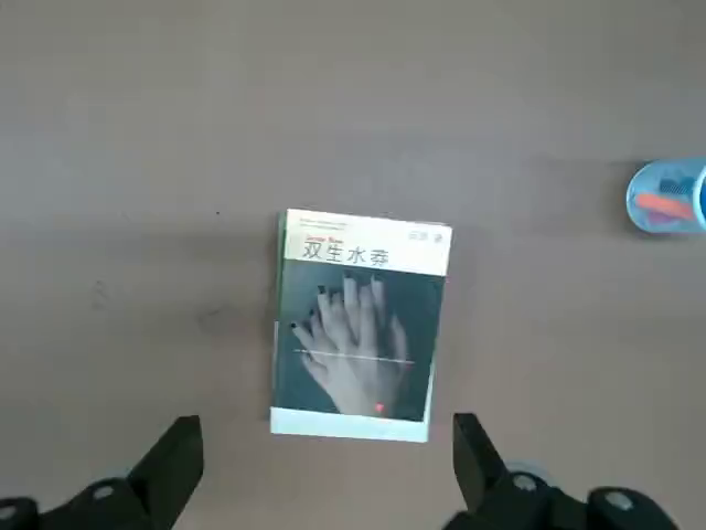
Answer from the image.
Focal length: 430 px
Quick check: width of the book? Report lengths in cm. 16.5
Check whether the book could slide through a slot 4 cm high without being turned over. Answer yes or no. no
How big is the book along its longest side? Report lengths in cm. 24.3
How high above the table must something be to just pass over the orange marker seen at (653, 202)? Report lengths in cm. 7.5
